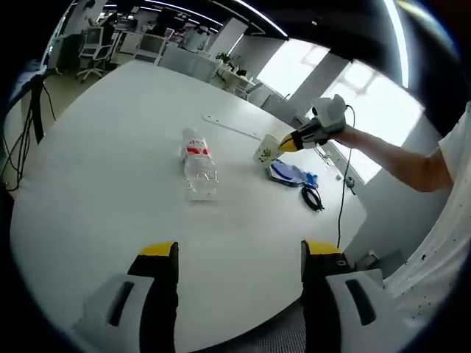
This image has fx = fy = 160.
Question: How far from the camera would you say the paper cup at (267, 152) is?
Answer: 41.3 cm, roughly.

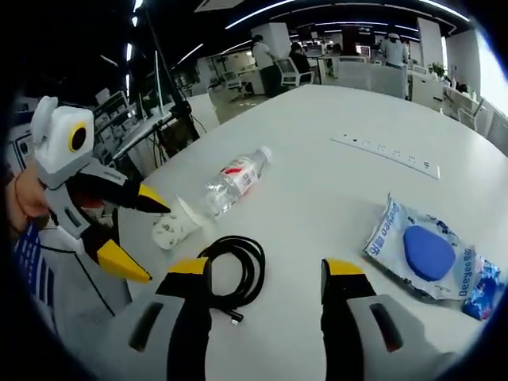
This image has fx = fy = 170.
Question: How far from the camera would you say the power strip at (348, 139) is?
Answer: 37.1 cm, roughly.

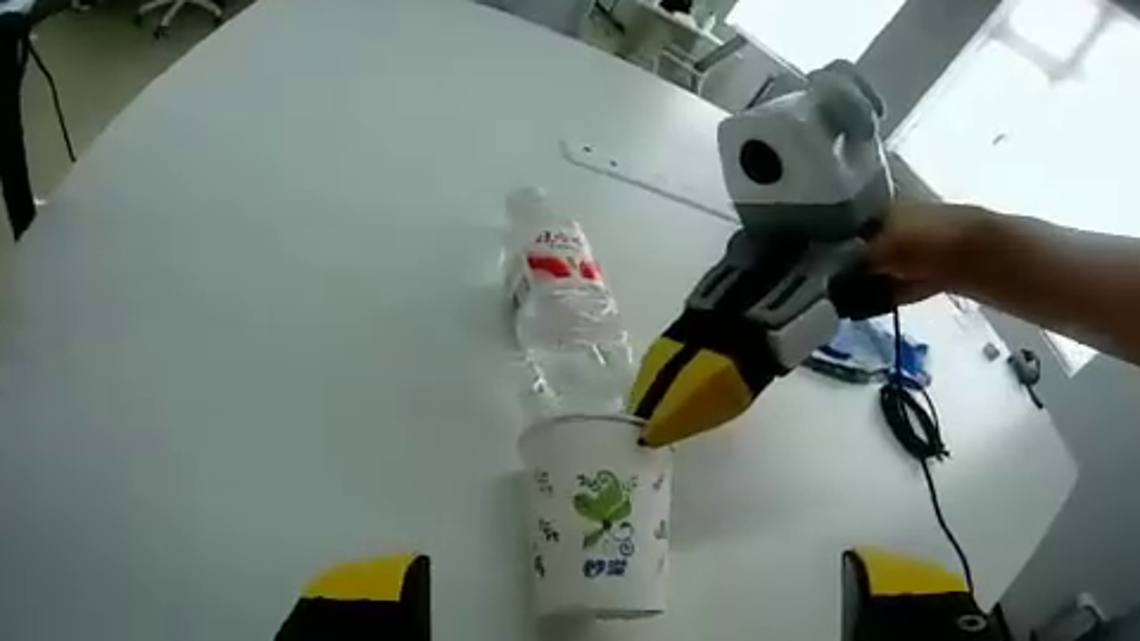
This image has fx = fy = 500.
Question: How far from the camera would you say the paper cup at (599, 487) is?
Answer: 19.1 cm, roughly.

